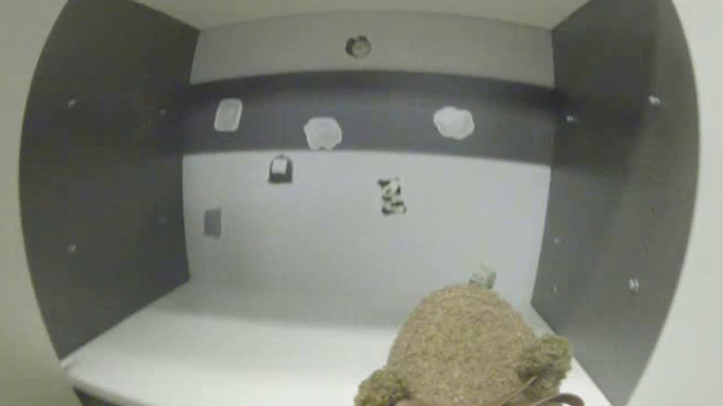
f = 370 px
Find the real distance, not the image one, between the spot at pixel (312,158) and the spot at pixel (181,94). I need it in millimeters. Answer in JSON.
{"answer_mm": 224}
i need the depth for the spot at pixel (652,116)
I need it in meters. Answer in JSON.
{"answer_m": 0.195}
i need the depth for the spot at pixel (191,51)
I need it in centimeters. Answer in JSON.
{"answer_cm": 44.3}
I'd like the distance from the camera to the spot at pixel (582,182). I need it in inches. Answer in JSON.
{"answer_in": 12.7}
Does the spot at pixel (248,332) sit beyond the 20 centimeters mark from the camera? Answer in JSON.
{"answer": true}
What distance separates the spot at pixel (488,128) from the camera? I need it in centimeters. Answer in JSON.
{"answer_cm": 42.6}
